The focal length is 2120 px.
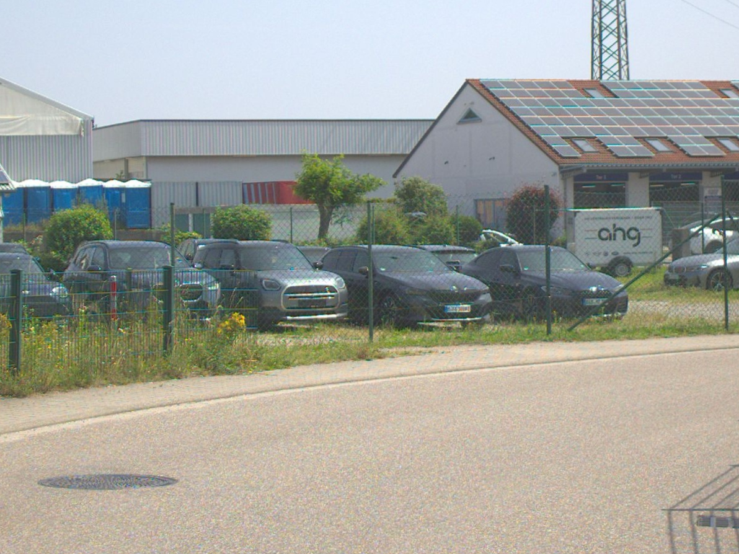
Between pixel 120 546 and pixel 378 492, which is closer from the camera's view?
pixel 120 546

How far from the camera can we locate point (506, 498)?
1271cm

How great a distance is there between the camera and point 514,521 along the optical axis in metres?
11.6

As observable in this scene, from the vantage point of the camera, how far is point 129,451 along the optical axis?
1493 centimetres

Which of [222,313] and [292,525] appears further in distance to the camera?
[222,313]

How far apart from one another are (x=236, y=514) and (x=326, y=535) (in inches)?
36.1

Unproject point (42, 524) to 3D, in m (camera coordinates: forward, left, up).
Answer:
(11.28, 1.74, -1.31)

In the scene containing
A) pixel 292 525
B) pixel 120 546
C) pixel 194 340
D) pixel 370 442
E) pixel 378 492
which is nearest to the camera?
pixel 120 546

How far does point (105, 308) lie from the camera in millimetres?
21936

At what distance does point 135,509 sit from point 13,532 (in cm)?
112

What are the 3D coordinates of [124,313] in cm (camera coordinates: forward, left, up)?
(2187, 253, -38)

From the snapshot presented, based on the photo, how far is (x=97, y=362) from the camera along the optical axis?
777 inches

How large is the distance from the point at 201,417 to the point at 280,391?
8.10 feet

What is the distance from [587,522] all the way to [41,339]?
8.18 metres

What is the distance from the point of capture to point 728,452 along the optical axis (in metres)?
15.4

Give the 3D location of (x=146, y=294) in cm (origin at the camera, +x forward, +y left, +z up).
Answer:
(2189, 231, -17)

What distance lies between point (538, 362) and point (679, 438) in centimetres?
724

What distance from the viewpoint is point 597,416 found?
1814 centimetres

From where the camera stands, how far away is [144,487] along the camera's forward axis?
13.0m

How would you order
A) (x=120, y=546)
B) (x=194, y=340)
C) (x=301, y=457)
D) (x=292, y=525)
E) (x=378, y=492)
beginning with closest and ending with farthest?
(x=120, y=546) < (x=292, y=525) < (x=378, y=492) < (x=301, y=457) < (x=194, y=340)

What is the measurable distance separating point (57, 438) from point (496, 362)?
8.63 m

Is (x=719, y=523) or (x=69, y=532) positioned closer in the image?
(x=69, y=532)

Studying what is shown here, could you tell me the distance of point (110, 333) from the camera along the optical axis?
860 inches
